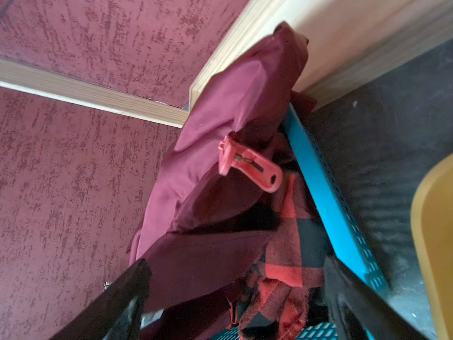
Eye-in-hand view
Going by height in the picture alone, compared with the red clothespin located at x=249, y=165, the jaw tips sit lower.
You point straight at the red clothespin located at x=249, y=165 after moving 0.8 cm right and 2.4 cm up.
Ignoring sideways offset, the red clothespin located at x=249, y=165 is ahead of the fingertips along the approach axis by 5.1 cm.
